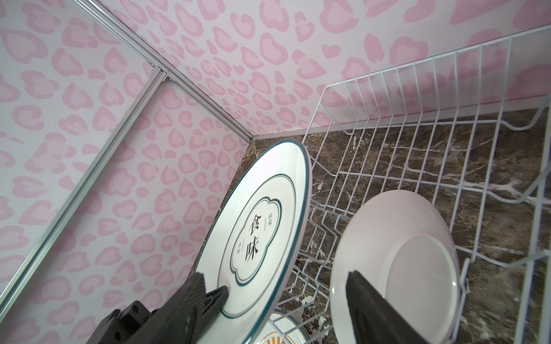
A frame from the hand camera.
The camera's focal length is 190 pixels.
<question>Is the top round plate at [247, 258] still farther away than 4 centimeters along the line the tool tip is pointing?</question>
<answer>Yes.</answer>
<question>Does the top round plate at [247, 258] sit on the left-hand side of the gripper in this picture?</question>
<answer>Yes.</answer>
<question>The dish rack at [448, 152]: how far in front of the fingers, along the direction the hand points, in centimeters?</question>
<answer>Roughly 25.3 centimeters.</answer>
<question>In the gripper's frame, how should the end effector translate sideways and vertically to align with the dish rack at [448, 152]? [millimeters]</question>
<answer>Move the gripper 300 millimeters to the right and 31 millimeters down.</answer>
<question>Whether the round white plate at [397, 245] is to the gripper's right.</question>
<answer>Yes.</answer>
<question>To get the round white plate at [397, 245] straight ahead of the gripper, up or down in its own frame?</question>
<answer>Shift down.</answer>
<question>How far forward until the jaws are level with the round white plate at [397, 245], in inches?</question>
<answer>About 3.5 inches.</answer>
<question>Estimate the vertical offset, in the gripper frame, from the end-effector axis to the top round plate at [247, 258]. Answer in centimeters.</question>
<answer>Move the gripper 6.6 centimeters down.</answer>
